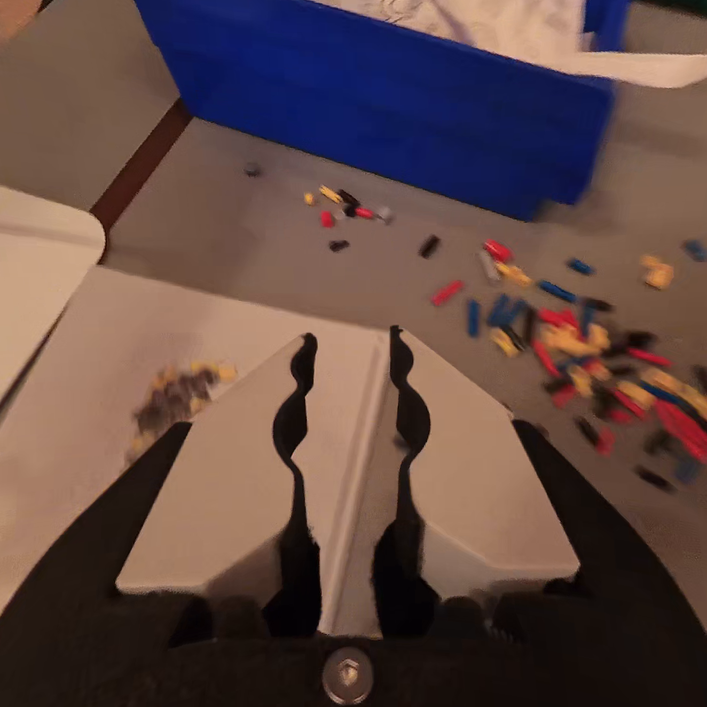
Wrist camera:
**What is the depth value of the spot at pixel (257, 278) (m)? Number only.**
0.276

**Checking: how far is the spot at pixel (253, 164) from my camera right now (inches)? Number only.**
12.3

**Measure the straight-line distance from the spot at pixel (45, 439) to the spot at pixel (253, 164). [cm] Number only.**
21.9

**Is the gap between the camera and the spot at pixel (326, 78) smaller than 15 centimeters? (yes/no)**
no

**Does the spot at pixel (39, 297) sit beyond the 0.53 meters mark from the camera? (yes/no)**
no

